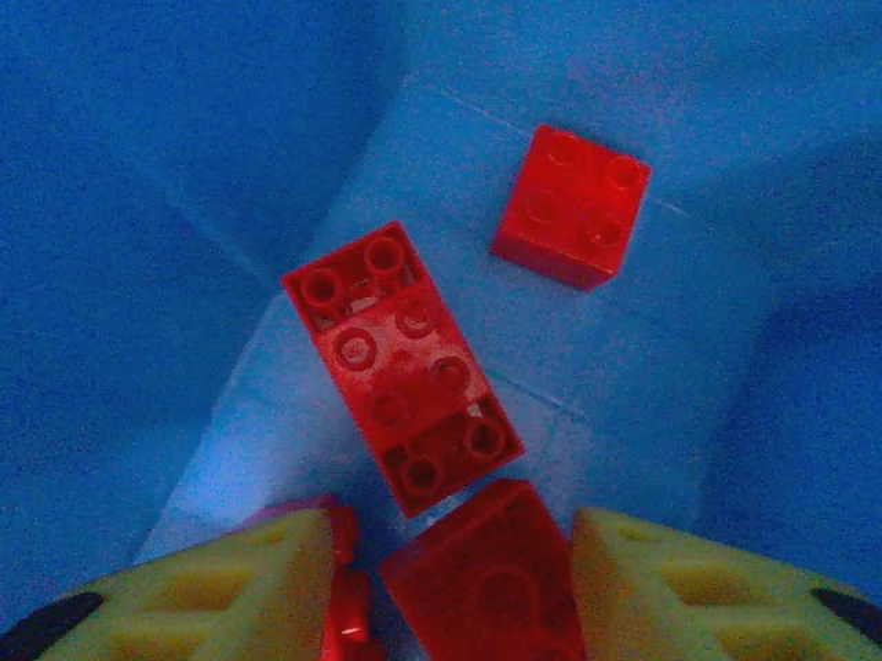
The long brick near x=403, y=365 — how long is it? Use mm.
Approx. 60 millimeters
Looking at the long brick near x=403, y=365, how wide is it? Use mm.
Approx. 30 millimeters
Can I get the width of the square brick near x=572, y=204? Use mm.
Approx. 31 millimeters
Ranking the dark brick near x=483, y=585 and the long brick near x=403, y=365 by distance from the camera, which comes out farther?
The long brick
